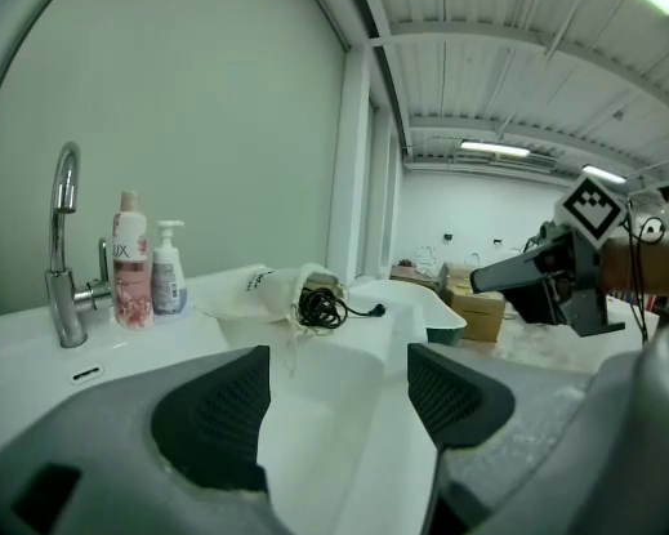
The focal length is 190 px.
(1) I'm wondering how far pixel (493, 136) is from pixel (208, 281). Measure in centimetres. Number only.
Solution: 381
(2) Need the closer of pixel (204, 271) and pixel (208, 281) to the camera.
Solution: pixel (208, 281)
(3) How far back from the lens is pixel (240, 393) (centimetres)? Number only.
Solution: 6
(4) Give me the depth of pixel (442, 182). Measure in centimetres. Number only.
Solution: 353
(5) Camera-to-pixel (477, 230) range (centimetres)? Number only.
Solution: 341
